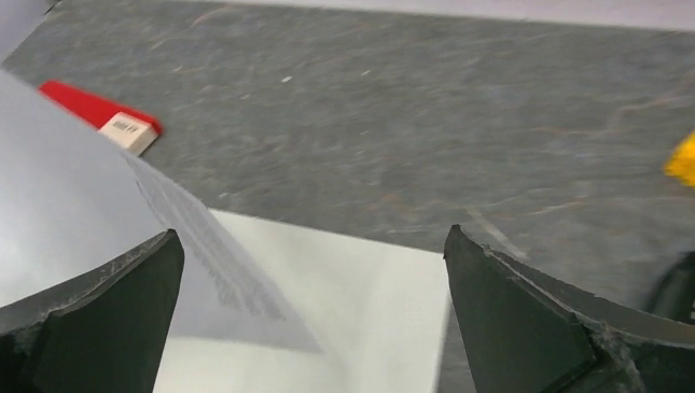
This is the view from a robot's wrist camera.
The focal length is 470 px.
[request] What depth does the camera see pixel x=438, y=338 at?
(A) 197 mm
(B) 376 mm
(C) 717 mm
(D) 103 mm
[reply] B
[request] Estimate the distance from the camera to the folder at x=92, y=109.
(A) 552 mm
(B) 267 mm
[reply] A
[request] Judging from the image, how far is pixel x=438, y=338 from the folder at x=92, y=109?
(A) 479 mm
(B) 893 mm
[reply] A
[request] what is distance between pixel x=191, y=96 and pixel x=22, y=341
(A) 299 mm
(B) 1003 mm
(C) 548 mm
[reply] C
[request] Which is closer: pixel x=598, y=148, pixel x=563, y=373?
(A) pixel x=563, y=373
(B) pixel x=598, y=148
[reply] A
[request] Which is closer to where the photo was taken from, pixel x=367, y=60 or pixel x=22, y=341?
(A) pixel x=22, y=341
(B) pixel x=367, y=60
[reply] A
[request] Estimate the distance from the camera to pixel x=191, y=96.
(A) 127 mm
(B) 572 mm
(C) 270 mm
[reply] B
